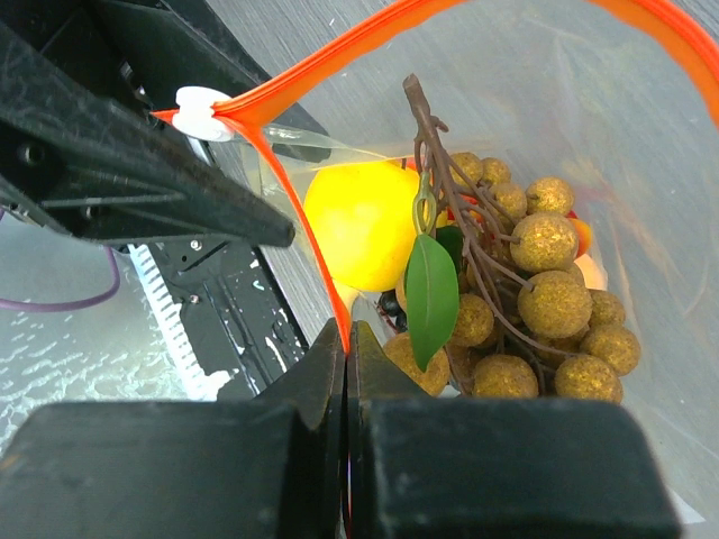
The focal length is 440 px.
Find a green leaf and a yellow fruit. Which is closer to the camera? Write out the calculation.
Green leaf: at (433, 289), depth ≈ 15.5 cm
Yellow fruit: at (357, 204), depth ≈ 20.5 cm
Comparison: 15.5 < 20.5
Closer: green leaf
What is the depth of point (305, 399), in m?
0.081
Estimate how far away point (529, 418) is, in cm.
3.3
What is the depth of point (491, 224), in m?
0.197
